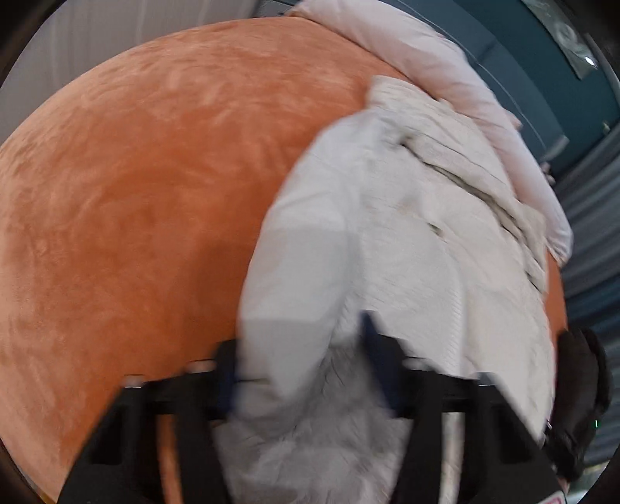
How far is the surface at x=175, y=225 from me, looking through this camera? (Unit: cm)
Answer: 13.3
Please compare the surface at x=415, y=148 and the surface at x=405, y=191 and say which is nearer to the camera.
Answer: surface at x=405, y=191
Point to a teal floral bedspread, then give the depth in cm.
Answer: no teal floral bedspread in this image
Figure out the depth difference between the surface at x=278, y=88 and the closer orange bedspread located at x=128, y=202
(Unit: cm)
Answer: 11.5
